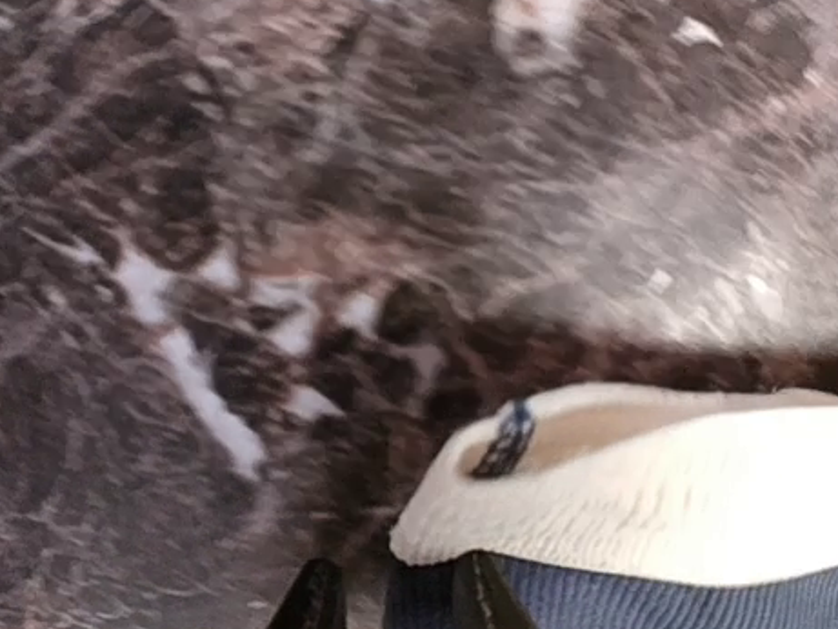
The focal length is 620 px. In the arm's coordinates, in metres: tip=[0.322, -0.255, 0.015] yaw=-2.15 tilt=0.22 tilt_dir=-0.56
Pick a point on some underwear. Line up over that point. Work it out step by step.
Underwear: pixel (762, 611)
Spot straight below the gripper: (399, 582)
Gap right in the picture ≈ 0.073 m
Gap up in the picture ≈ -0.018 m
Picture right, in the arm's axes = (cos(yaw), sin(yaw)) = (cos(-2.15), sin(-2.15)) = (-0.547, -0.837)
Picture up, in the arm's axes = (-sin(yaw), cos(yaw)) = (0.837, -0.547)
Move = gap right · picture right + gap up · picture up = 0.073 · (-0.547, -0.837) + (-0.018) · (0.837, -0.547) = (-0.055, -0.051) m
Goal = tip + move = (0.322, -0.255) + (-0.055, -0.051) = (0.267, -0.306) m
Length of the move = √((-0.055)² + (-0.051)²) = 0.075 m
Already lined up (within 0.02 m)? 0.075 ≥ 0.02, so no
